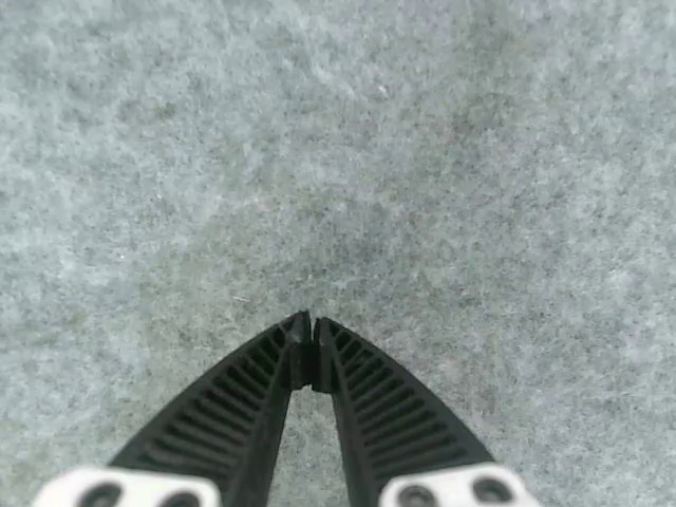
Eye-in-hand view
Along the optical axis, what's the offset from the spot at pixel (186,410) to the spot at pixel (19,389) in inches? approximately 1.7 inches
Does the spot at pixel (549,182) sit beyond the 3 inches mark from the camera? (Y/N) Y
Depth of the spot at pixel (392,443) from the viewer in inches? approximately 3.4 inches
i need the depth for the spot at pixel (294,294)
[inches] approximately 5.7 inches
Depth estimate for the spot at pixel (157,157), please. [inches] approximately 5.5 inches
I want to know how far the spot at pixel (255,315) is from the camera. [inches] approximately 5.6 inches
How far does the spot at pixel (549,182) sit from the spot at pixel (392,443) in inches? approximately 4.2 inches
